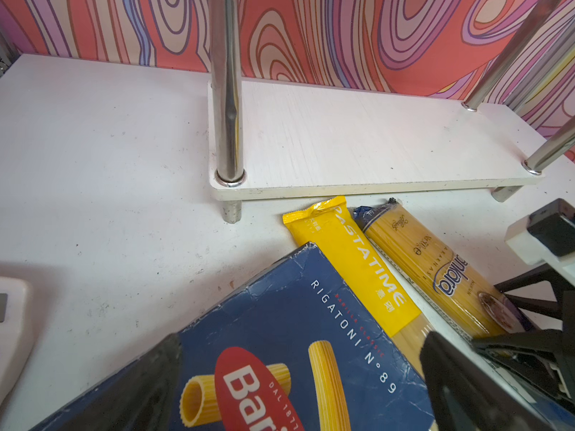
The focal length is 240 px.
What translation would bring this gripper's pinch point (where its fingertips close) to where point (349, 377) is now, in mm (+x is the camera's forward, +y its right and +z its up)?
(67, 38, -53)

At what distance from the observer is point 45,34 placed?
428 millimetres

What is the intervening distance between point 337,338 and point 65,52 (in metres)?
0.627

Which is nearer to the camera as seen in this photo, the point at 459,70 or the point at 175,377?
the point at 175,377

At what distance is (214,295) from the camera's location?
243mm

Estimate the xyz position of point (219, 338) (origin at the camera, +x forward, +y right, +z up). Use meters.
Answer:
(0.158, -0.043, -0.074)

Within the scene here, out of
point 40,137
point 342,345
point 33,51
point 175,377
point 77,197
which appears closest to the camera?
point 175,377

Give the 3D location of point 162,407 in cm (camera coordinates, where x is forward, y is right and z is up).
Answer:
(8.9, -4.4, -6.3)

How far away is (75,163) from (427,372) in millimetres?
394

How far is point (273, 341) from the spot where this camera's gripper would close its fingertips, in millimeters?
77

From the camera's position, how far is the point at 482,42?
0.563 meters

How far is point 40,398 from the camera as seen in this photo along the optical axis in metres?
0.185

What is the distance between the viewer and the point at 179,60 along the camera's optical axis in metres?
0.488

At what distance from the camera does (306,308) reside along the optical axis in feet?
0.594

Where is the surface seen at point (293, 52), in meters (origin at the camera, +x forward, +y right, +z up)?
(0.511, 0.013, 0.327)

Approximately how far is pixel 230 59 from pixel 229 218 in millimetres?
165

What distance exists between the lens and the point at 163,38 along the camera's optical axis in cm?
45.7

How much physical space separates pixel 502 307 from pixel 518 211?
0.785 feet

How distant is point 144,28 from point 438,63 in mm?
655

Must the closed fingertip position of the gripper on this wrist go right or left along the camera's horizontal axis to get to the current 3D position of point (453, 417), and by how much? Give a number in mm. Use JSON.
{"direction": "right", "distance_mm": 47}

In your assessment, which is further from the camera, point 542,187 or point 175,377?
point 542,187

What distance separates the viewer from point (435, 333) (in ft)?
0.283

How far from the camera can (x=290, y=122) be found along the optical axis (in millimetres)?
316

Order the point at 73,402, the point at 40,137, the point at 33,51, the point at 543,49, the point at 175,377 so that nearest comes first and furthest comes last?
1. the point at 175,377
2. the point at 73,402
3. the point at 40,137
4. the point at 33,51
5. the point at 543,49

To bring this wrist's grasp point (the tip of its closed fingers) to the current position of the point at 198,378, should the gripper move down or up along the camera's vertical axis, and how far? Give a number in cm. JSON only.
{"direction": "down", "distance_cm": 3.9}

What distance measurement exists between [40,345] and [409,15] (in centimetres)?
73.8

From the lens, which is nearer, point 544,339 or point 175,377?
point 175,377
